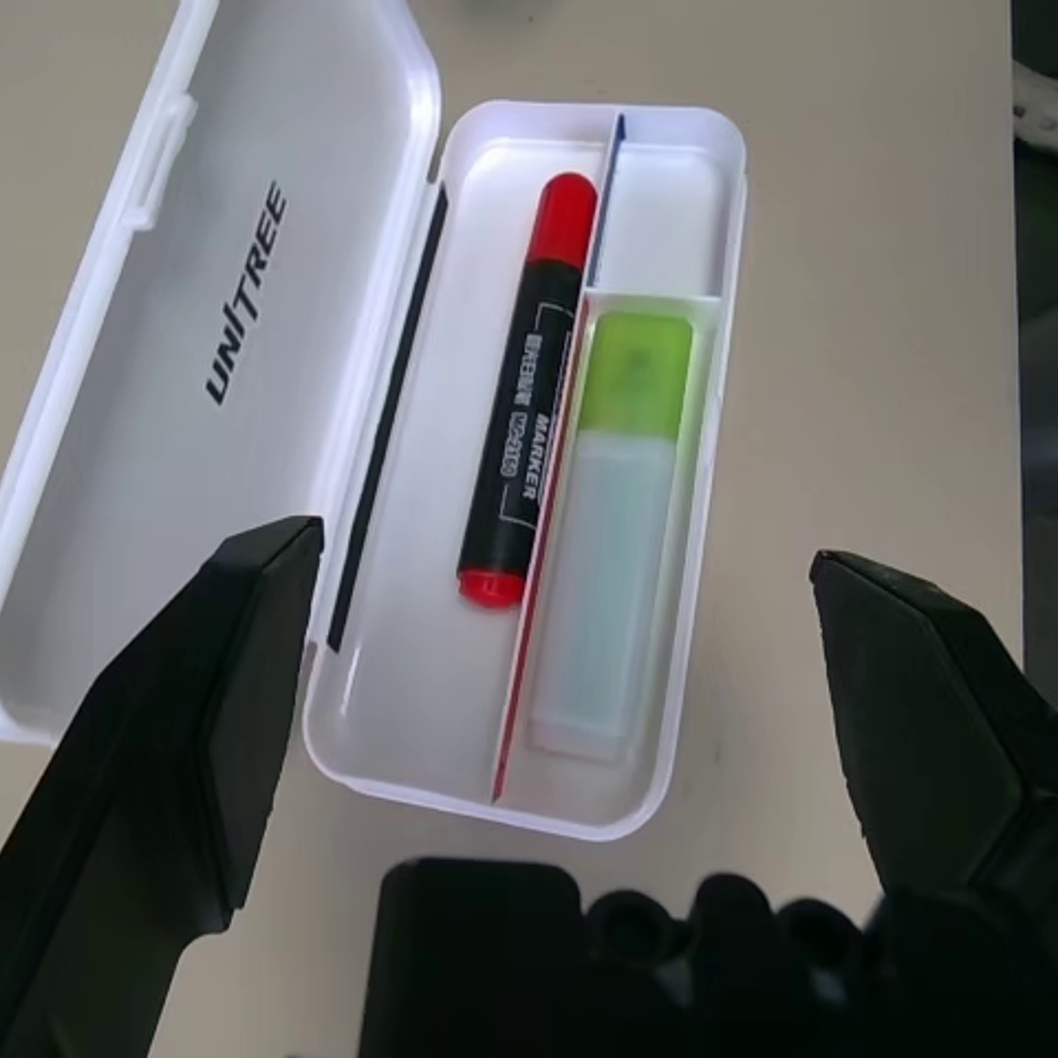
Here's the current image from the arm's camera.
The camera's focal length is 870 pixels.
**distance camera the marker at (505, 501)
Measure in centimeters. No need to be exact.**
The camera is 22 cm from the marker at (505, 501).

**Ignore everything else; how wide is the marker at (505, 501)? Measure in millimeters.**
My estimate is 16 mm.

